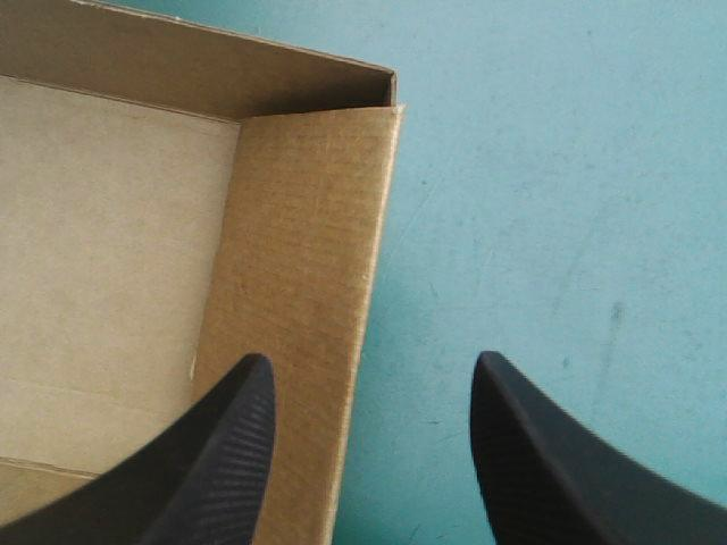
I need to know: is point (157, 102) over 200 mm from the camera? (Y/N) Y
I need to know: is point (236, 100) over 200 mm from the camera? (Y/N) Y
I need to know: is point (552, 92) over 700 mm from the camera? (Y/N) N
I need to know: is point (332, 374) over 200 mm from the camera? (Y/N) N
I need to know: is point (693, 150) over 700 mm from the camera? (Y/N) N
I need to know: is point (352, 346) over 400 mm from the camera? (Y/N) N
